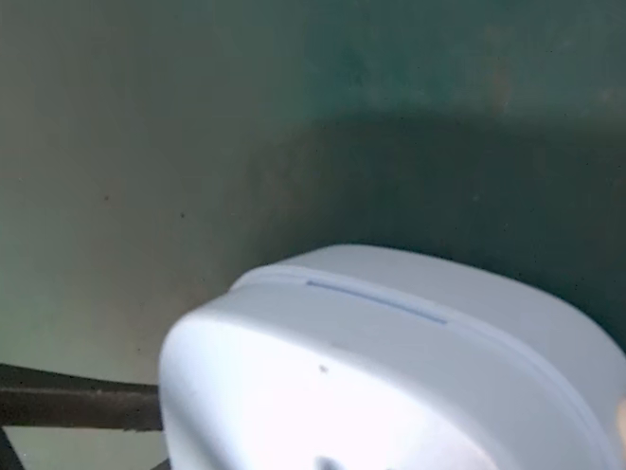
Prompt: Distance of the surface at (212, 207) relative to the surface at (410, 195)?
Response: approx. 6.1 centimeters

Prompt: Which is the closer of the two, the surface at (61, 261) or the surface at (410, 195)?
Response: the surface at (410, 195)

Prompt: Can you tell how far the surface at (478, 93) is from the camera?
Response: approx. 10.8 centimeters

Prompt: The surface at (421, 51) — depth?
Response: approx. 11.5 centimeters

